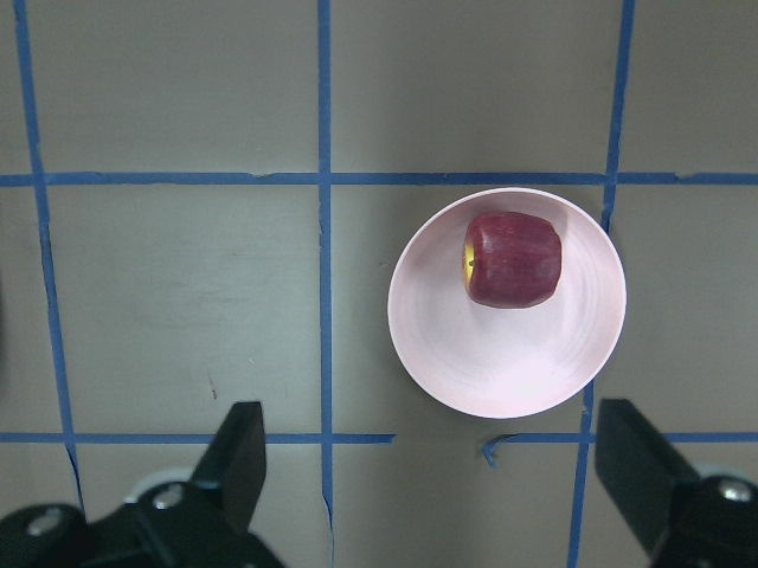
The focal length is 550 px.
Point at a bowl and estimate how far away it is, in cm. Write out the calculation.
Pixel: (488, 361)
Edge pixels: (422, 387), (591, 218)
Size in pixels = sqrt((591 - 422)^2 + (387 - 218)^2) = 239 px
True size: about 19.5 cm
Distance = focal length * true size / size in pixels = 550 * 19.5 / 239 = 44.9 cm
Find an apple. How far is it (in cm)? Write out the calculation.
Pixel: (512, 249)
Edge pixels: (463, 259), (560, 259)
Size in pixels = 560 - 463 = 97 px
True size: about 7.2 cm
Distance = focal length * true size / size in pixels = 550 * 7.2 / 97 = 40.8 cm
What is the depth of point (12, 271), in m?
0.474
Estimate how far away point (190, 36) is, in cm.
43.5
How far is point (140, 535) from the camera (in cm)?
9.0
